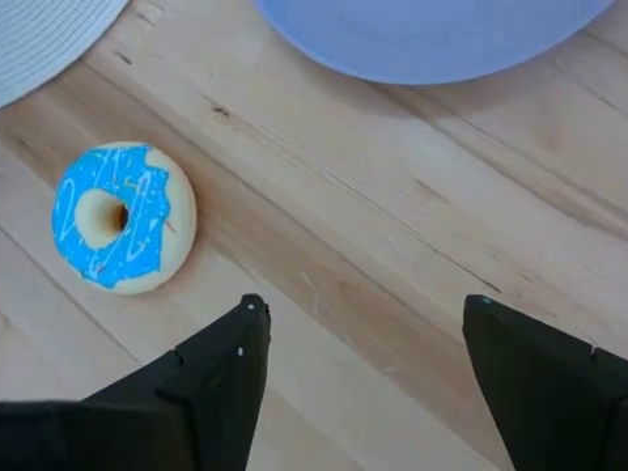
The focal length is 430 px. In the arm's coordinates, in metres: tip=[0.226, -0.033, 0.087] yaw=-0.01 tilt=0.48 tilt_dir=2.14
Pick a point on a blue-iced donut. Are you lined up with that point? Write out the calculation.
Blue-iced donut: at (118, 216)
Going straight down, the gripper lands at: (404, 285)
Error right in the image ≈ -0.154 m
Error up in the image ≈ 0.036 m
Image right, in the arm's axes = (cos(yaw), sin(yaw)) = (cos(-0.01), sin(-0.01)) = (1.000, -0.010)
Image up, in the arm's axes = (-sin(yaw), cos(yaw)) = (0.010, 1.000)
Move = error right × image right + error up × image up = -0.154 × (1.000, -0.010) + 0.036 × (0.010, 1.000) = (-0.154, 0.038) m
Goal = tip + move = (0.226, -0.033) + (-0.154, 0.038) = (0.072, 0.005) m
Length of the move = √((-0.154)² + 0.038²) = 0.159 m
Lined up (within 0.02 m)? 0.159 ≥ 0.02, so no
